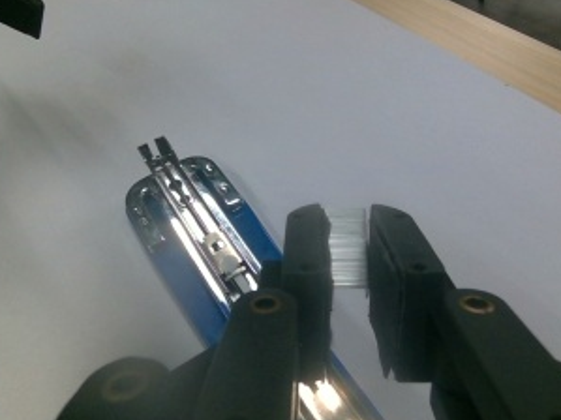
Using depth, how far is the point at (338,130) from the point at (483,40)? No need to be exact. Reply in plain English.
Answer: About 19 centimeters, straight-line.
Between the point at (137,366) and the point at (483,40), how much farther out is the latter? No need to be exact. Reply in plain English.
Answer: That's about 29 centimeters.
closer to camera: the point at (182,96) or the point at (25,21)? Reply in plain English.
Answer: The nearer one is the point at (25,21).
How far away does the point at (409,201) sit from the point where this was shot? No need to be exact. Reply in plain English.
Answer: Close to 22 centimeters.
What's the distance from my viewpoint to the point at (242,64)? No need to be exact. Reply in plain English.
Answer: About 32 centimeters from the camera.
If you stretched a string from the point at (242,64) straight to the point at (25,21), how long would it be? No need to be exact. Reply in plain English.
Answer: Estimated: 14 centimeters.
